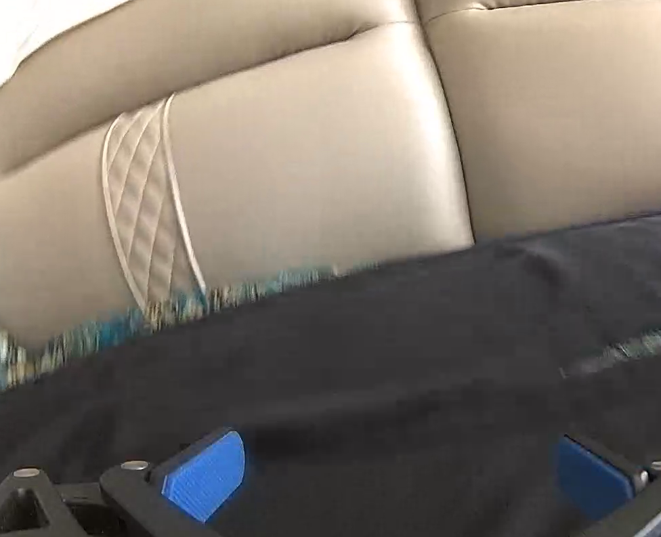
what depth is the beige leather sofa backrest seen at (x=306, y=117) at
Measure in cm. 49.3
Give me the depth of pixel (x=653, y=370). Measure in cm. 22.7
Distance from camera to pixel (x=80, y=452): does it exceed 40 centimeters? No
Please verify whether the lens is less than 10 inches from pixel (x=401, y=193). No
